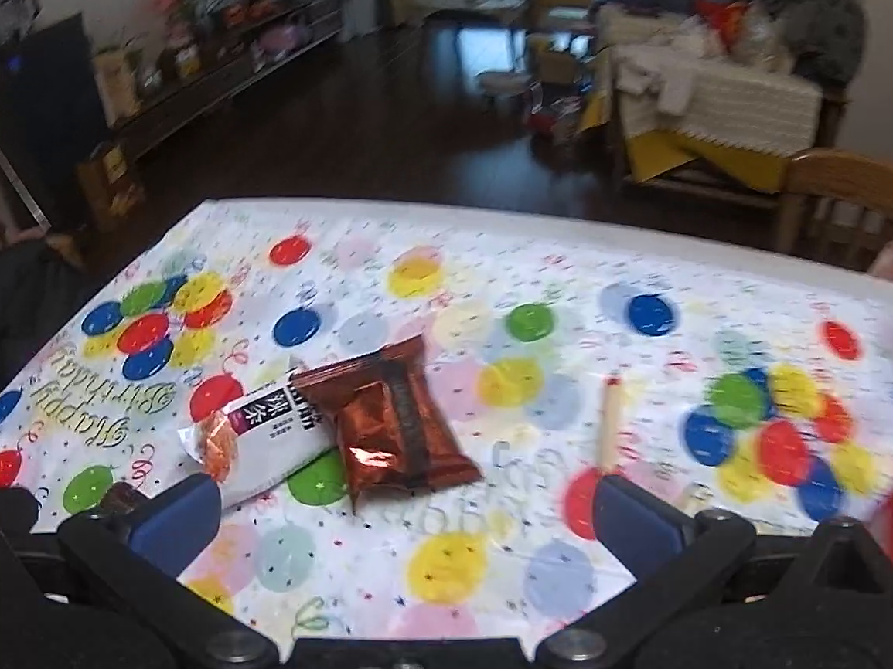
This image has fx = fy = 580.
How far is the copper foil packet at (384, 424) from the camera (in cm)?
33.5
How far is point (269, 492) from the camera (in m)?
0.336
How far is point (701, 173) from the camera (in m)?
1.787
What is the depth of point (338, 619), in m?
0.273
